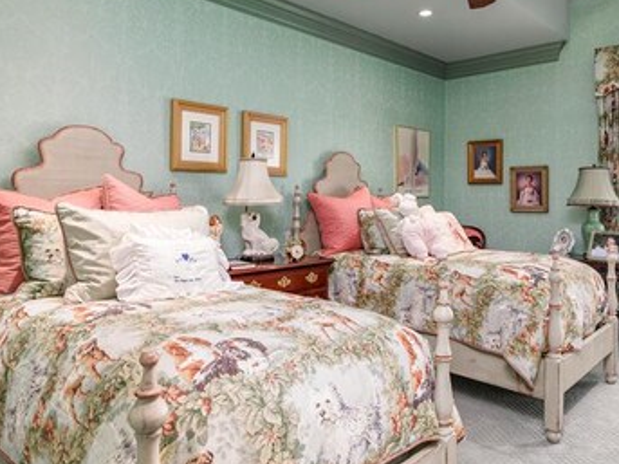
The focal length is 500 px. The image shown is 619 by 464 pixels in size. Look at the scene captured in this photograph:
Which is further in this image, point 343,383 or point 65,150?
point 65,150

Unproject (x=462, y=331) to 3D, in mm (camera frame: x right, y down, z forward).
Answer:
(907, 572, 2908)

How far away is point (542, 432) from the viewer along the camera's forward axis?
2.65m

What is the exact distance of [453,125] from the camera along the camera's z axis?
17.1 feet

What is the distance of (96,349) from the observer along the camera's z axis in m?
1.52

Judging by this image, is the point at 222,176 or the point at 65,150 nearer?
the point at 65,150

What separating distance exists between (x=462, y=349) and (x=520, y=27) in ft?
9.31

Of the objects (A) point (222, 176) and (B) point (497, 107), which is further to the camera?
(B) point (497, 107)

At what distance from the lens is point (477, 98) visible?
5.00 m

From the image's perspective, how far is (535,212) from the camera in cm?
464

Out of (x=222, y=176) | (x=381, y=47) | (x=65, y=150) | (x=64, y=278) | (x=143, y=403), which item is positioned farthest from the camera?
(x=381, y=47)

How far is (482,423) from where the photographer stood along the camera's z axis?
9.15 feet

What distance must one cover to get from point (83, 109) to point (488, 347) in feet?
8.60

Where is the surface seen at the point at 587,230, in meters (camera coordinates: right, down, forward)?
(2.38, -0.02, 4.07)

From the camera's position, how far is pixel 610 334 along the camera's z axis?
10.6 feet

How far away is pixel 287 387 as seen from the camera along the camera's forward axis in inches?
52.4

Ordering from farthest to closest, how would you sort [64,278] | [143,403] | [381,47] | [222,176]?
[381,47]
[222,176]
[64,278]
[143,403]

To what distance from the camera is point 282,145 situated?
3.84 m

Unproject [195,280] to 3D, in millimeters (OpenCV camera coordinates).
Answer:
(-468, 197, 2219)

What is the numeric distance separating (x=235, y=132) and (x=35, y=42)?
1279 mm

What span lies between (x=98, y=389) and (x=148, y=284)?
771 millimetres

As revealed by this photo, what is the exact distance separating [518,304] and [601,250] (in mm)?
1787

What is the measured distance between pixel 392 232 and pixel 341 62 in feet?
5.40
